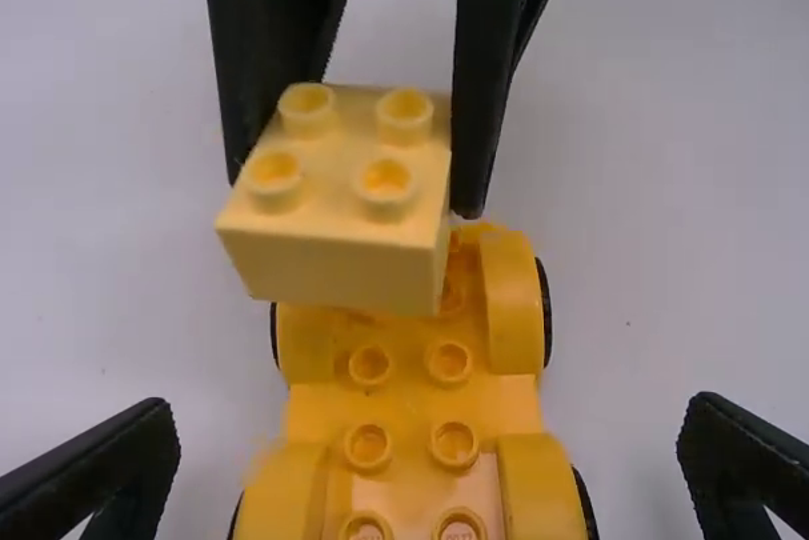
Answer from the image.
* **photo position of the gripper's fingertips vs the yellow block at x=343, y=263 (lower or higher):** lower
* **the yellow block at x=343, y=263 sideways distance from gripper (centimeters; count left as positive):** 1.3
